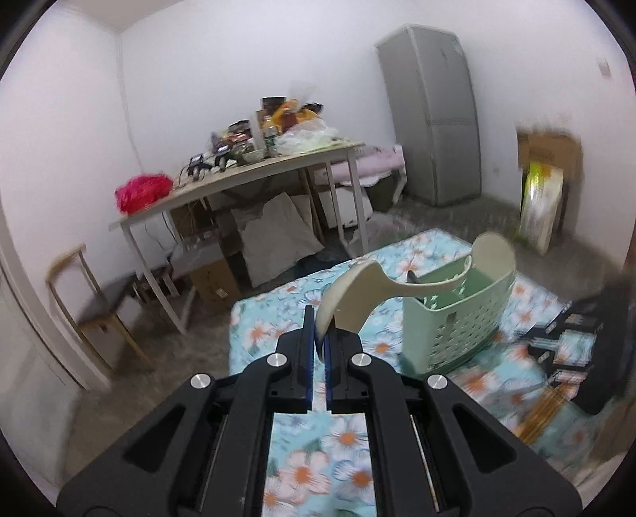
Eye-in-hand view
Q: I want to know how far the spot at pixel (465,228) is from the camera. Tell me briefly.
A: Close to 155.1 centimetres.
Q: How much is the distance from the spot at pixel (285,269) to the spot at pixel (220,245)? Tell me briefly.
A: Just about 49.3 centimetres.
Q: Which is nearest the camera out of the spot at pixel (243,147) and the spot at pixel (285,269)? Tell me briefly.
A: The spot at pixel (243,147), it seems.
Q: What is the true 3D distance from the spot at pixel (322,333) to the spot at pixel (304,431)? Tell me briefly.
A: About 23.8 centimetres, straight-line.
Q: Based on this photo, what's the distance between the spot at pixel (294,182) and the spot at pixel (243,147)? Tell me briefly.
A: roughly 72.4 centimetres
